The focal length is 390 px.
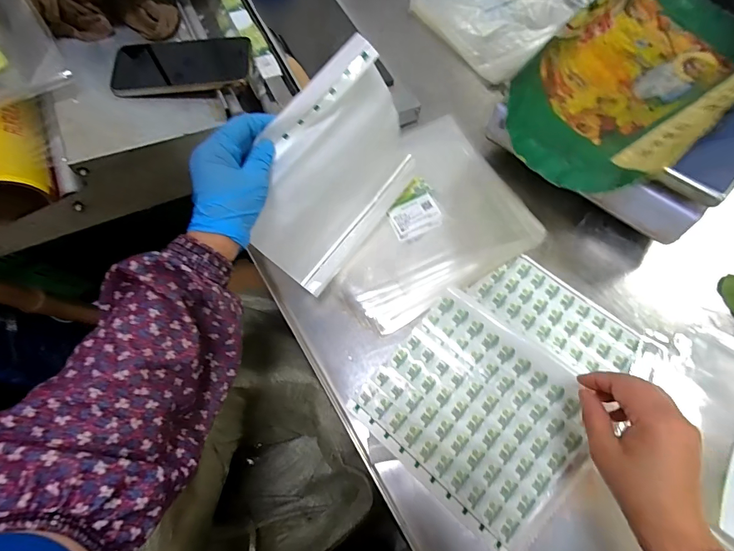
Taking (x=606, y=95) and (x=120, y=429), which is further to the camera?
(x=606, y=95)

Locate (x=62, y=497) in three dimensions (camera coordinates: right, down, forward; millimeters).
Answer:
(-173, 126, 225)

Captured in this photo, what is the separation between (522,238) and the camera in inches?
19.97

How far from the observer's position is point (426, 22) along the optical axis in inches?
28.31

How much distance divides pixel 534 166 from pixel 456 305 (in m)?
0.184

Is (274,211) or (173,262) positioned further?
(274,211)

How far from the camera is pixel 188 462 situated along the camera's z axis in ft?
1.009

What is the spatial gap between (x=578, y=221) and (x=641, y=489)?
0.353 metres

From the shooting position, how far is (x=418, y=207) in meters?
0.520

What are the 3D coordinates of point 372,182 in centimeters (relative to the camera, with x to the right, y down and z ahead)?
(0.7, -11.0, 46.0)

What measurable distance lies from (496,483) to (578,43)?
0.519m

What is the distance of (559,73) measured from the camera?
18.83 inches

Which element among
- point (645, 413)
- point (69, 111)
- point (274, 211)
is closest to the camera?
point (645, 413)

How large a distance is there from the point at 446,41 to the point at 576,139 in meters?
0.381

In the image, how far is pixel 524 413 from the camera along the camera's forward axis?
1.391 feet

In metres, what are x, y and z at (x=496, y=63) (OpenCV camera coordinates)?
(0.211, -0.346, 0.635)

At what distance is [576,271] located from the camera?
1.664ft

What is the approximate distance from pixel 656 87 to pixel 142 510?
2.129 ft

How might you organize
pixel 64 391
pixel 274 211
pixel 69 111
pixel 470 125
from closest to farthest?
pixel 64 391
pixel 274 211
pixel 69 111
pixel 470 125

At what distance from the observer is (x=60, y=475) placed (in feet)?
0.751

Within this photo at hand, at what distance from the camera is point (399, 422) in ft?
1.374

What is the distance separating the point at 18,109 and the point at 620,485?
2.411 ft

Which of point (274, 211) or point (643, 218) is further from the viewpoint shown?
point (643, 218)
